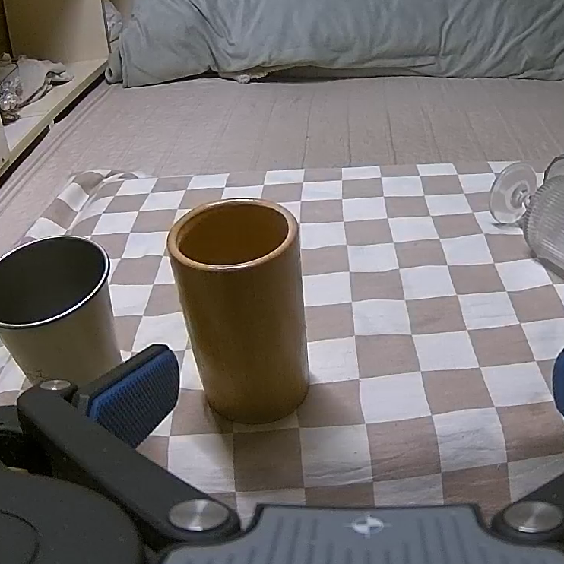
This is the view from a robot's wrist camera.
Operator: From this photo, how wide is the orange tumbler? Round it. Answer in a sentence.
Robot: The physical width of the orange tumbler comes out to 7 centimetres.
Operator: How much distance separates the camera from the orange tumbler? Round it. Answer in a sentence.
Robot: The range from the camera to the orange tumbler is 28 centimetres.
